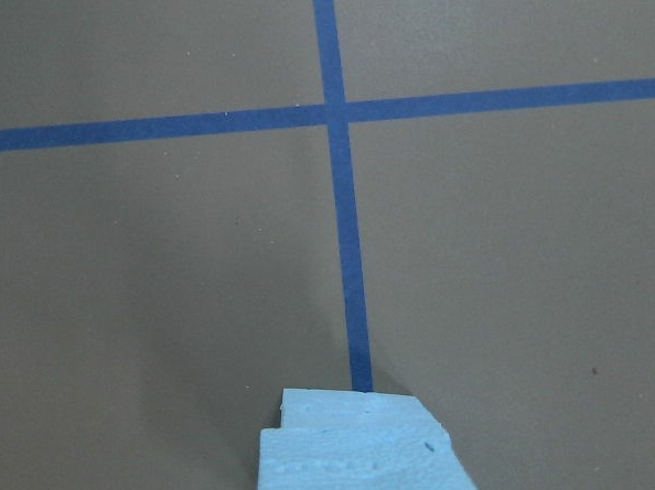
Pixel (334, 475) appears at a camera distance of 14.2 cm.
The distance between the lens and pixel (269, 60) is 24.2 cm.
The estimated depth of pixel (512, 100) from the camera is 25.0 cm.
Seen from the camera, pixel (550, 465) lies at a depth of 24.5 cm.
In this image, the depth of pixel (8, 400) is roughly 22.9 cm.
